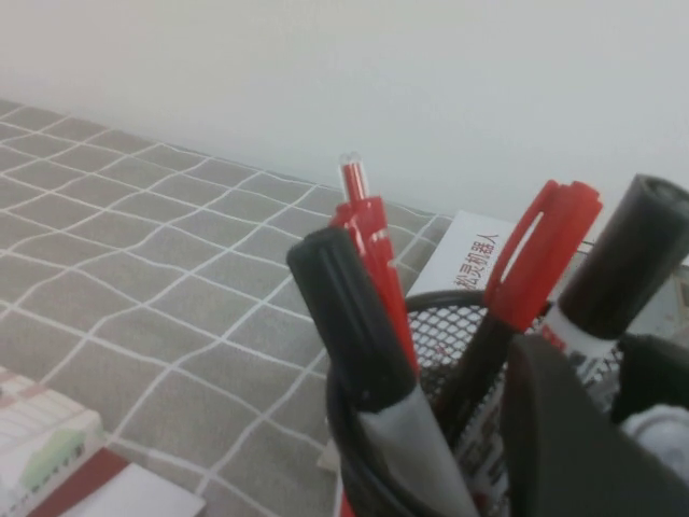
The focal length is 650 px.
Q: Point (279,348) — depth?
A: 29.0 cm
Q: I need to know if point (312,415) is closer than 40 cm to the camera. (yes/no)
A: yes
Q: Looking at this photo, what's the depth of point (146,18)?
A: 46.9 cm
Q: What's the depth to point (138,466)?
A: 22.9 cm
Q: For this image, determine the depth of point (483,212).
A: 43.7 cm
